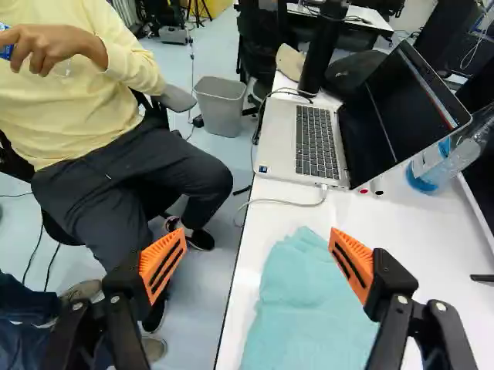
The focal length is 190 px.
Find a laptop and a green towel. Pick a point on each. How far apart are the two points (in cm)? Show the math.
Laptop: pixel (404, 109), depth ≈ 35.9 cm
Green towel: pixel (311, 325), depth ≈ 25.4 cm
Difference in the image plane ≈ 40.9 cm
Depth difference = 35.9 − 25.4 = 10.5 cm
Total distance = √(difference in the image plane² + depth difference²) = √(40.9² + 10.5²) = 42.2 cm
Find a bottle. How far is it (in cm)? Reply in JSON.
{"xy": [431, 169], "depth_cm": 40.0}
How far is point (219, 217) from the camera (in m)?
1.187
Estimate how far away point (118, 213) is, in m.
0.538
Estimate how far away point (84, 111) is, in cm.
49.5
